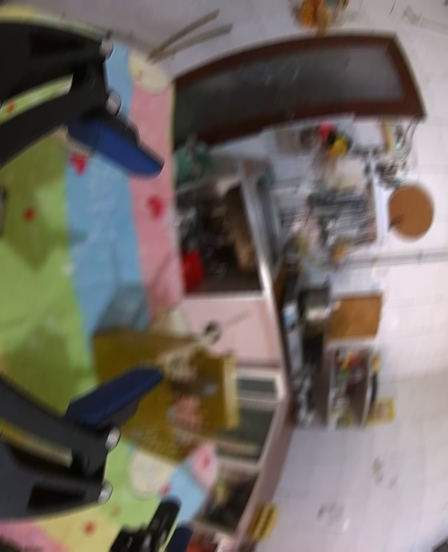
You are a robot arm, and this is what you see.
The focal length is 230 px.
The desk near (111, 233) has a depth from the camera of 29.8 centimetres.
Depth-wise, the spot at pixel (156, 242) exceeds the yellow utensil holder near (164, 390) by 17.6 centimetres.
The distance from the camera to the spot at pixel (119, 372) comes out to 22.9 centimetres.
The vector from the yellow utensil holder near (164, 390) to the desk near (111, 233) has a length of 22.1 centimetres.
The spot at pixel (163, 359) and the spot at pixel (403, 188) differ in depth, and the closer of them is the spot at pixel (163, 359).
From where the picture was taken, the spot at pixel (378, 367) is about 152.1 centimetres away.
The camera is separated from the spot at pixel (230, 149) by 137.4 centimetres.
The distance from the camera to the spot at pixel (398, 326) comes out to 149.8 centimetres.
